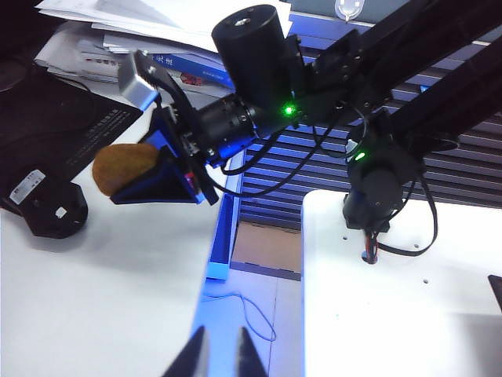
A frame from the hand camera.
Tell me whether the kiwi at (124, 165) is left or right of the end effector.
Left
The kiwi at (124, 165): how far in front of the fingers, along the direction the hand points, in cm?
24.2 cm
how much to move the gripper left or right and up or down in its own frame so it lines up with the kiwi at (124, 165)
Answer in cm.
12.0 cm to the left / 6.5 cm down
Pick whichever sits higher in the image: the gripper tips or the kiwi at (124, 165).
The kiwi at (124, 165)
